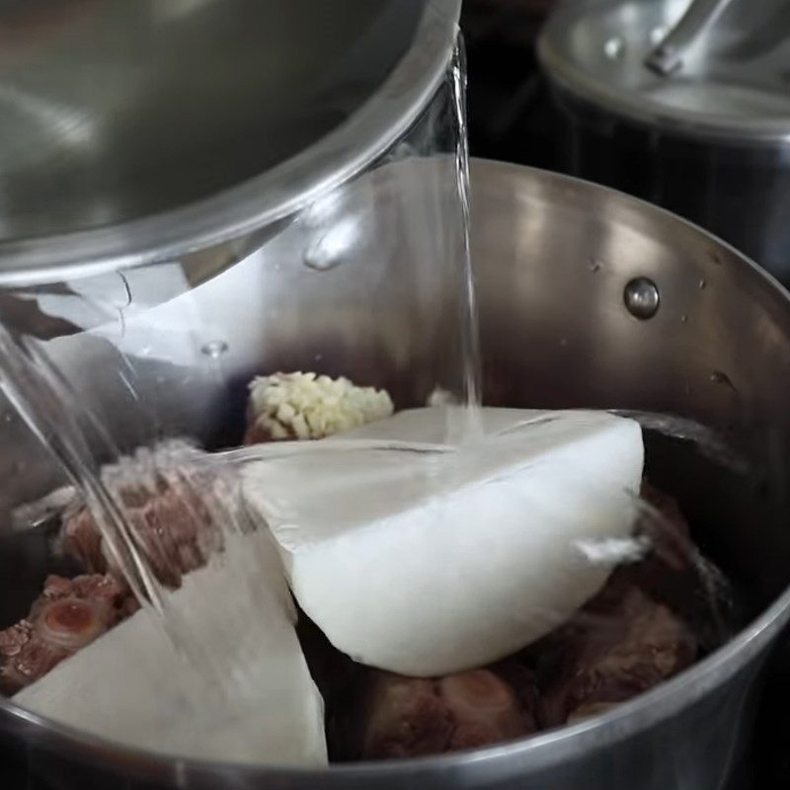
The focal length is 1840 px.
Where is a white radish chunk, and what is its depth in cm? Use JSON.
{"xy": [451, 531], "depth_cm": 47.6}
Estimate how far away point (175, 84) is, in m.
0.389
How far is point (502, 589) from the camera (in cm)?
48.6
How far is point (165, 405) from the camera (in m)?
0.550
